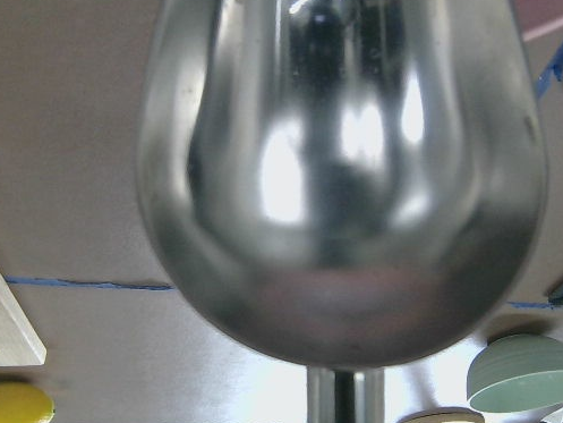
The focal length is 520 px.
> At what distance from the camera does the spot at pixel (410, 186) appear? Roughly is fine.
About 91 mm.
> Let me know the depth of the spot at pixel (385, 3). Roughly is fine.
About 87 mm.
> Range to the spot at pixel (137, 77)? Roughly is fine.
About 283 mm.
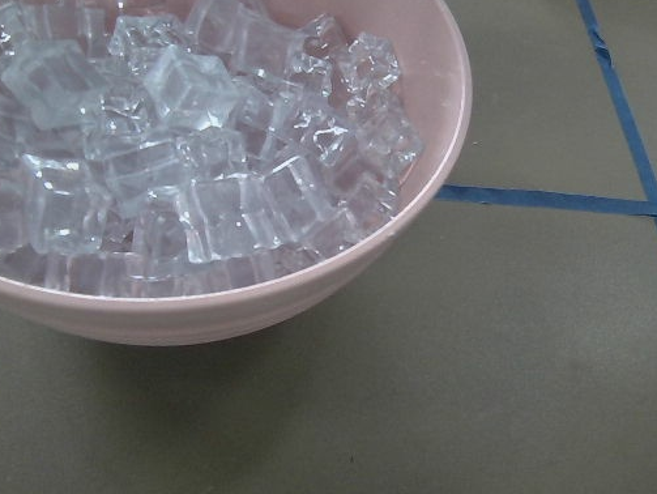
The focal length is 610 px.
> At what distance from the camera does the spot at pixel (591, 228) appear? Roughly is fine.
About 308 mm.
> Let me know the depth of the spot at pixel (486, 323). Roughly is fine.
About 270 mm.
> Range to the spot at pixel (221, 374)? Roughly is fine.
About 241 mm.
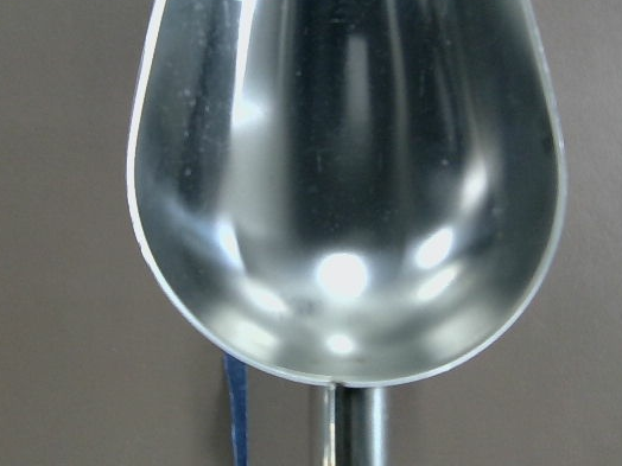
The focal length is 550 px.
> At what distance from the camera does the spot at pixel (613, 247) appear? Roughly is fine.
About 248 mm.
> Let me know the depth of the spot at pixel (107, 170). Roughly is fine.
About 259 mm.
> Range to the spot at pixel (418, 216)? Roughly is fine.
About 163 mm.
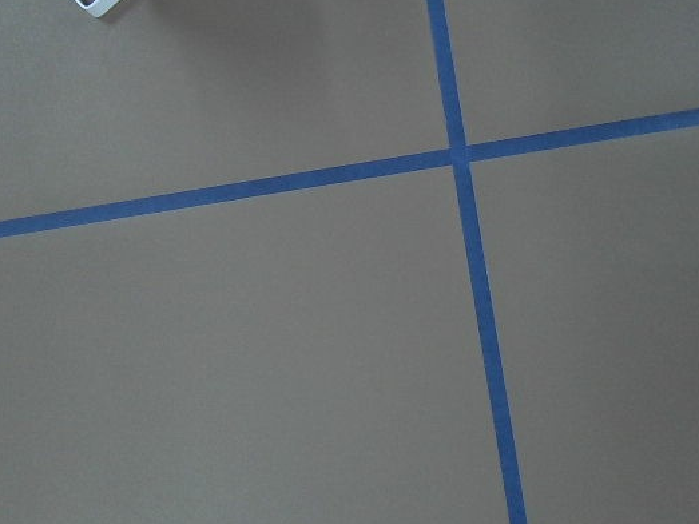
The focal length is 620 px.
> At what distance from the camera does the spot at pixel (277, 74) appear? Roughly is fine.
About 369 mm.
> Let me know the depth of the spot at pixel (396, 481). Roughly is fine.
About 367 mm.
> Range to the spot at pixel (360, 258)? Roughly is fine.
About 367 mm.
